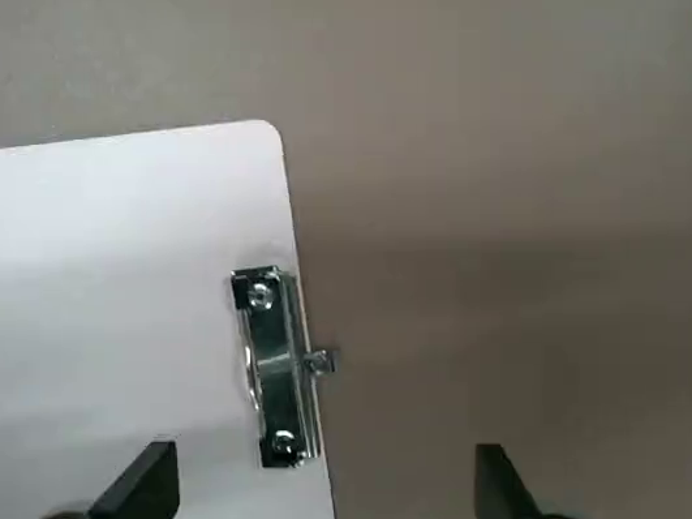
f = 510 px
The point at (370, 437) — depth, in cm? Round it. Depth: 25 centimeters.
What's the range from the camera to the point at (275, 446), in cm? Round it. The depth is 24 centimeters.
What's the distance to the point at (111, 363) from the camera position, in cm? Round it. Its depth is about 23 centimeters.
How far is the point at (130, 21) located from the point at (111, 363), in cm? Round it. I'd say 15 centimeters.
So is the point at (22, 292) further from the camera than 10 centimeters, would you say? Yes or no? Yes.
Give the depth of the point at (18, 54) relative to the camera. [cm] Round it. It's 21 centimeters away.
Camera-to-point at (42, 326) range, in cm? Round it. It's about 22 centimeters away.
